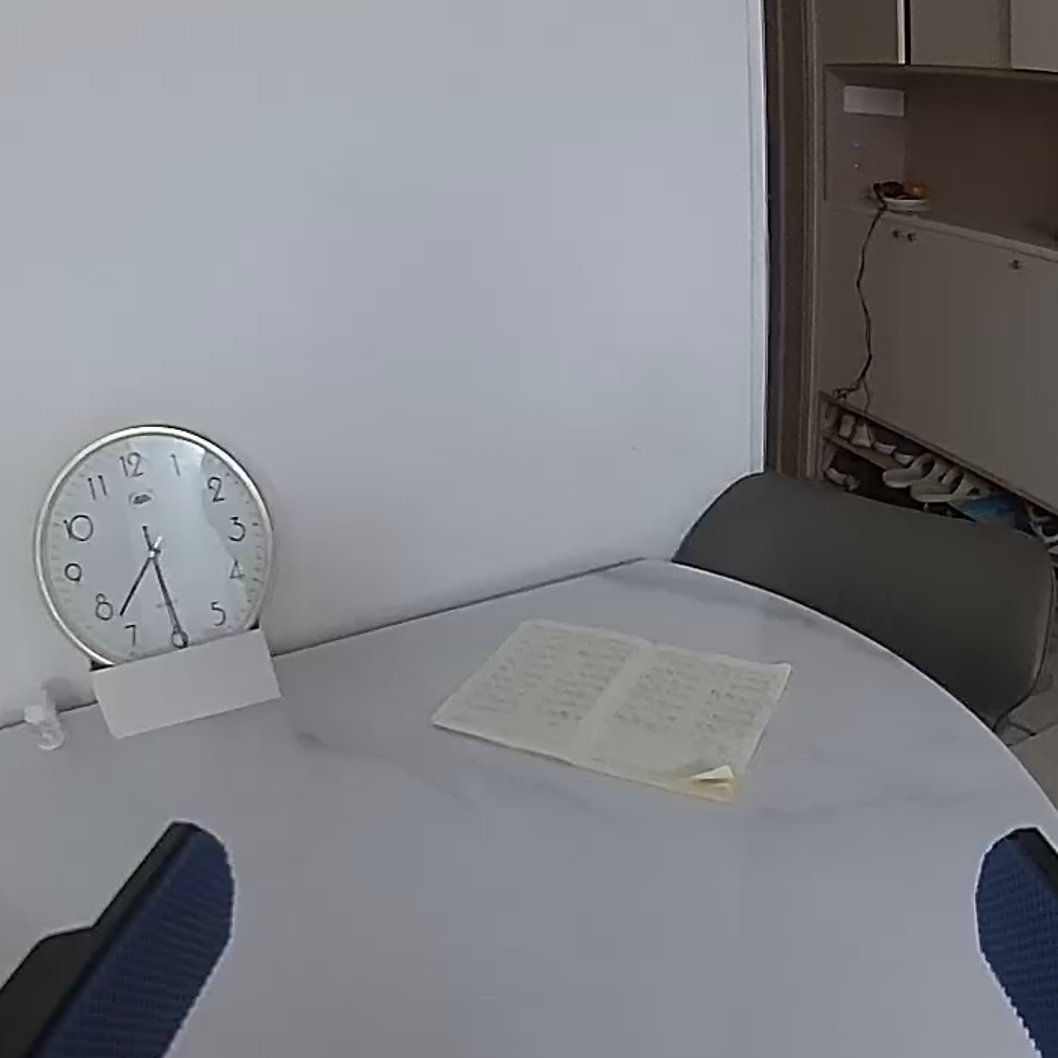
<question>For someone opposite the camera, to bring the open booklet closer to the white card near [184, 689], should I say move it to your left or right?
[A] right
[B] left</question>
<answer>[A] right</answer>
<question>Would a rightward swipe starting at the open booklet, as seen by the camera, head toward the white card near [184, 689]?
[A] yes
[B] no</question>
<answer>[B] no</answer>
